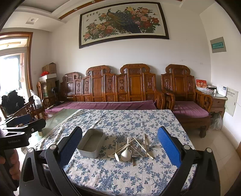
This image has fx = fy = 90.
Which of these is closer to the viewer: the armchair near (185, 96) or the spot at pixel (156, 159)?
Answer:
the spot at pixel (156, 159)
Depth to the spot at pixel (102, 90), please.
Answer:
about 1.69 m
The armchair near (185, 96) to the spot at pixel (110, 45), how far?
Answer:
about 1.67 m
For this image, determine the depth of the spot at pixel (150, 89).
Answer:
about 1.51 m
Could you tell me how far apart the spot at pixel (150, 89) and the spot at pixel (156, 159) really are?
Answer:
about 1.28 m
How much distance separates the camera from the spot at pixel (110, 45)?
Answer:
about 1.51 m
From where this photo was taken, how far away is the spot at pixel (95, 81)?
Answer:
about 1.71 m
